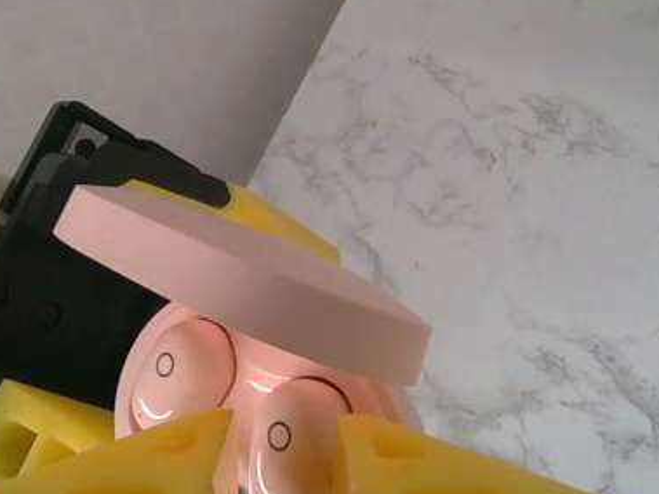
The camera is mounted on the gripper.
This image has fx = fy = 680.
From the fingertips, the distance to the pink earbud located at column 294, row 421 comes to 0.4cm.
